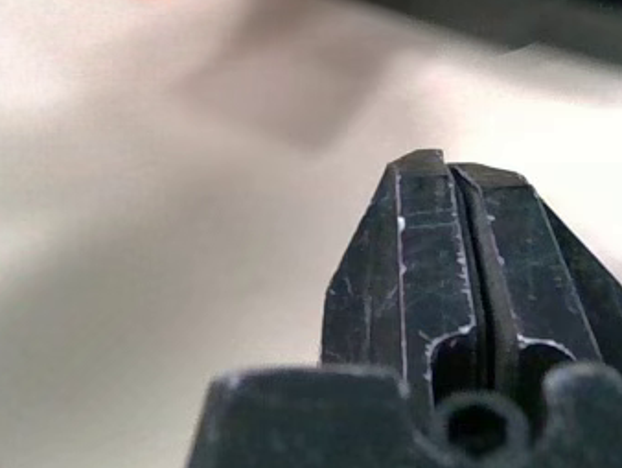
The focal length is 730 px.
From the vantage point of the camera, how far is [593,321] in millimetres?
66

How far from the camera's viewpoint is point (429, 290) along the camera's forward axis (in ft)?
0.222

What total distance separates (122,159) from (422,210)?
0.266 ft

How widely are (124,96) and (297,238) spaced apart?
48 mm

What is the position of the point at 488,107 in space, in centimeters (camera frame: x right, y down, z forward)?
(3.4, -2.4, 13.4)

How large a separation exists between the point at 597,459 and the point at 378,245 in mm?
31

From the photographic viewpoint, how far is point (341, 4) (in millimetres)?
142

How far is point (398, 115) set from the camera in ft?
0.446

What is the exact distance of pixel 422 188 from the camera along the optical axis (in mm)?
81

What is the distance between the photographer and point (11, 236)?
5.24 inches

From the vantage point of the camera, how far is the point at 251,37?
0.143 metres

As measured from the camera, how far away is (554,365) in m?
0.062

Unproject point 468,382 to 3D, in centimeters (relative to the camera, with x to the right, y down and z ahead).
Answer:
(1.4, 1.3, 6.6)

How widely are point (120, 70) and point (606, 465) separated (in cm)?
12.1

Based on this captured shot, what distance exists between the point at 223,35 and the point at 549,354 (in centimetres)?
10.3

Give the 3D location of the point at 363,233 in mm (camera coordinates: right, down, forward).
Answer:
(6, 0, 80)

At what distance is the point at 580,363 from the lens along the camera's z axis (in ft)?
0.198
